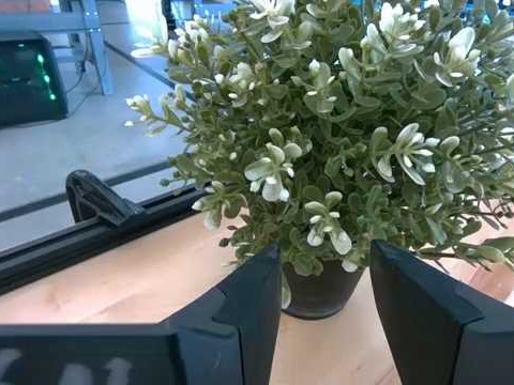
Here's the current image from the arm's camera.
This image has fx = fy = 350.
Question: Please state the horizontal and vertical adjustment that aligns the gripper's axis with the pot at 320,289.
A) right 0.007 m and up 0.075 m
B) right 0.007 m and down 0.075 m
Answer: B

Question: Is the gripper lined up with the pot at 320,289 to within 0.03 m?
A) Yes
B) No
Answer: B

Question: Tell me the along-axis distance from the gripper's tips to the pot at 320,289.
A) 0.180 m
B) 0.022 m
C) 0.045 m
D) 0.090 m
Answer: D

